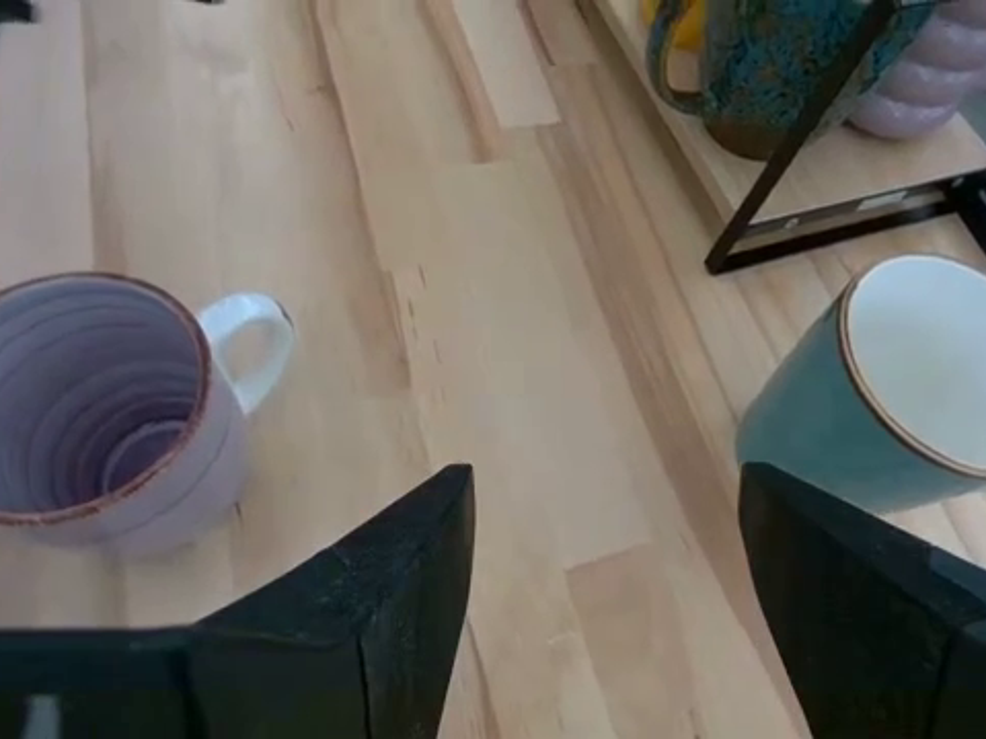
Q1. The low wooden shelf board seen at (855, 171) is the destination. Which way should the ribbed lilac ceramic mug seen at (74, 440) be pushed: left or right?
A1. Right

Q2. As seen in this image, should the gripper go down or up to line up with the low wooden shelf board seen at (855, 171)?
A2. Up

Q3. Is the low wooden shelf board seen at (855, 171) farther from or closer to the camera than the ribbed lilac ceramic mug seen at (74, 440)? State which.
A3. Farther

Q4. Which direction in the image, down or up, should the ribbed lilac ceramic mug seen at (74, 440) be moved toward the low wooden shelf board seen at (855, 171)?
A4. Up

